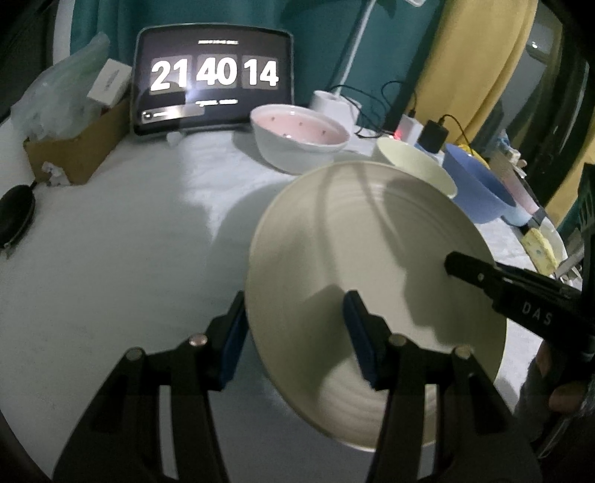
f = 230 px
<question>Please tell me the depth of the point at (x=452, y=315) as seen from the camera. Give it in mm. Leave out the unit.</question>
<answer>136</answer>
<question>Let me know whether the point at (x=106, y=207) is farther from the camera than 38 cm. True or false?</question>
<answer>False.</answer>
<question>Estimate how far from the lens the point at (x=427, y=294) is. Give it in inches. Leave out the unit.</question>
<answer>5.7</answer>
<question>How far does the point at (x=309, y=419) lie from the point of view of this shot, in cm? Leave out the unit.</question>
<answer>6.6</answer>
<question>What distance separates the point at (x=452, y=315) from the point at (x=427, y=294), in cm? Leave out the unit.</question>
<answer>2.9</answer>
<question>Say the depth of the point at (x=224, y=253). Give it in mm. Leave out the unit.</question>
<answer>175</answer>
